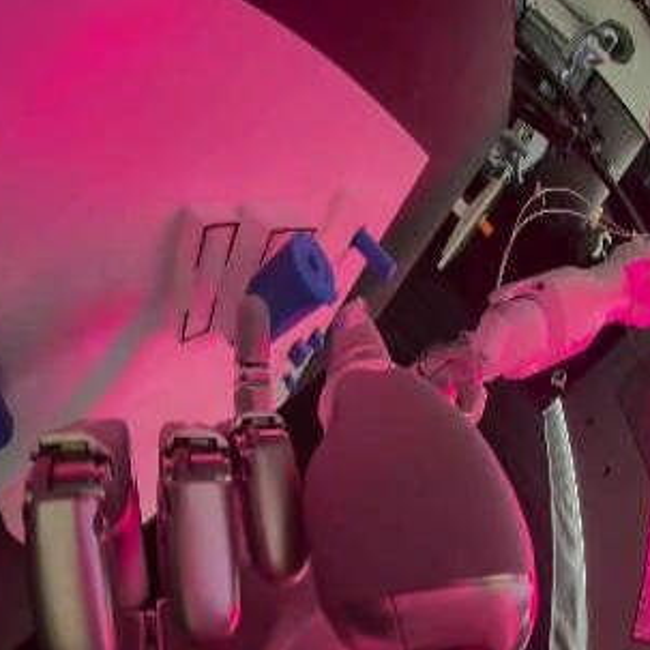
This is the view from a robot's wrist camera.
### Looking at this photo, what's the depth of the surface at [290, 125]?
12.6 cm.

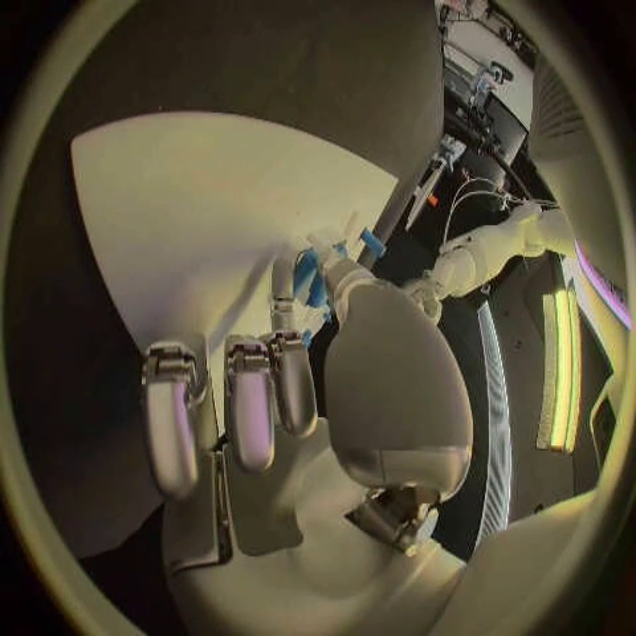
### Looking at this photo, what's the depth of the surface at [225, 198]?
7.2 cm.

